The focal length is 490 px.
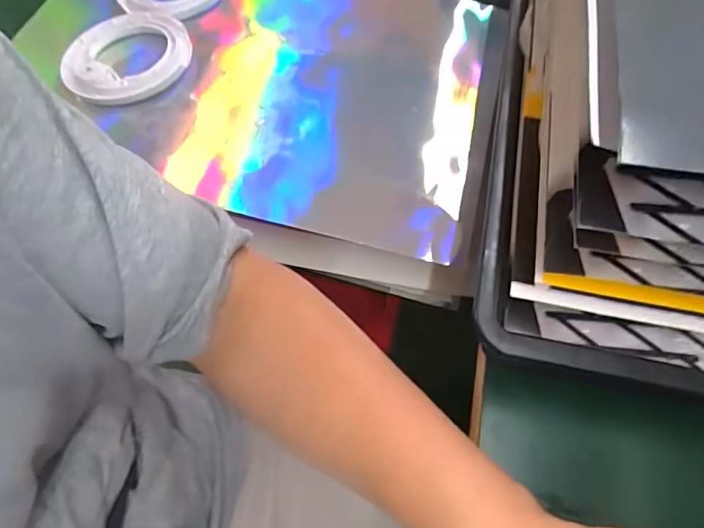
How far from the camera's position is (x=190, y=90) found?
51.7 cm

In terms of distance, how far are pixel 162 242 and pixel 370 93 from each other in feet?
1.128

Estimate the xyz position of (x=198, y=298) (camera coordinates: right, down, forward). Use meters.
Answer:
(-0.087, 0.019, 0.289)

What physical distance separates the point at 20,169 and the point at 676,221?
31.0cm

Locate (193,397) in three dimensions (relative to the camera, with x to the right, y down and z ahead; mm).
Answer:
(-154, 131, 501)

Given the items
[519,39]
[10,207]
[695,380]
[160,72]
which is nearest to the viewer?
[10,207]

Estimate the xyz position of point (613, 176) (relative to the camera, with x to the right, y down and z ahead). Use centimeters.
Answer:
(14.5, -4.9, 25.6)

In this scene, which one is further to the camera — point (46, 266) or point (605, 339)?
point (605, 339)

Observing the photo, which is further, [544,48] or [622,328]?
[544,48]

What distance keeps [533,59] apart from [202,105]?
1.080 feet

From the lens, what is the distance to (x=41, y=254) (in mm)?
224

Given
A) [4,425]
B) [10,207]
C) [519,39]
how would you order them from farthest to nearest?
1. [519,39]
2. [4,425]
3. [10,207]

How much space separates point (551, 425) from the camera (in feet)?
1.283

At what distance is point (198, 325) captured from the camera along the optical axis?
29.8 cm

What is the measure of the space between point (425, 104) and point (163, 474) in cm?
42.5

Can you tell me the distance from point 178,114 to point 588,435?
0.484m

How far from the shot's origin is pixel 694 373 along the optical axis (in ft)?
0.987

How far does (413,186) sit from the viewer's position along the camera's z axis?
489 millimetres

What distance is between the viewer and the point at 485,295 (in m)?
0.335

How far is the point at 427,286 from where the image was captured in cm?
51.4

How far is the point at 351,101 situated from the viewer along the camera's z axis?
1.725 ft

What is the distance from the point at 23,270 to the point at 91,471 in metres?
0.180

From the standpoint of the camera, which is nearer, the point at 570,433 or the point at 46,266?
the point at 46,266
